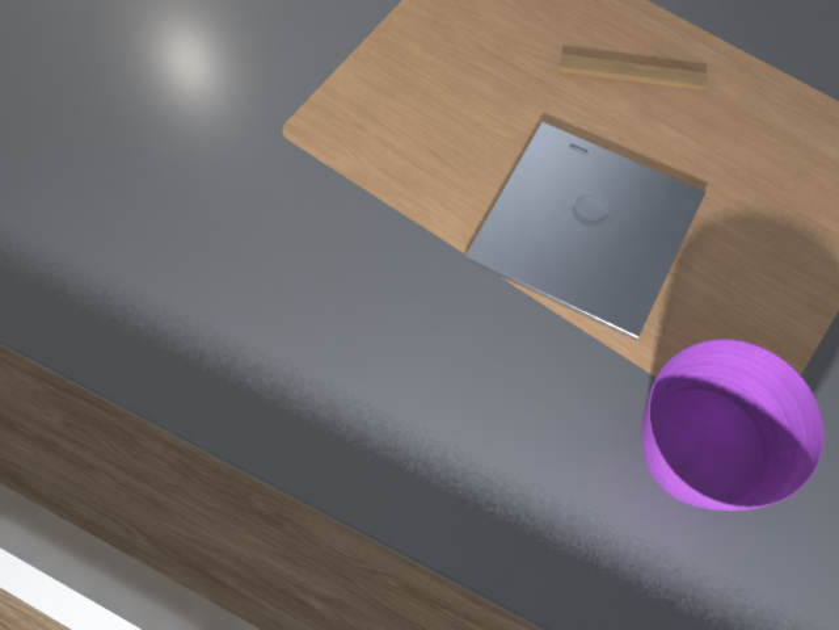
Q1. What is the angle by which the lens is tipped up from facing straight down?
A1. 23 degrees

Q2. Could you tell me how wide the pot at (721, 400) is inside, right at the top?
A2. 13.9 centimeters

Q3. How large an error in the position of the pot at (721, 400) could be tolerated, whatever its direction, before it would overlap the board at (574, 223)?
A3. 5.9 centimeters

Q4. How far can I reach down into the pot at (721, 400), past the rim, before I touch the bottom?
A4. 8.8 centimeters

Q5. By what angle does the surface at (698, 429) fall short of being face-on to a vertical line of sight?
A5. 0 degrees

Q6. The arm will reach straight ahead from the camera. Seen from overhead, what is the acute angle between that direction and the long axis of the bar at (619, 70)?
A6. 81 degrees

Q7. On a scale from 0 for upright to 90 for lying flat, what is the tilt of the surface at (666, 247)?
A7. 90 degrees

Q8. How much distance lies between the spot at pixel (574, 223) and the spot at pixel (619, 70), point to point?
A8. 20.2 centimeters

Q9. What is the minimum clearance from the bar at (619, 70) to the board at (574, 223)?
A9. 7.7 centimeters

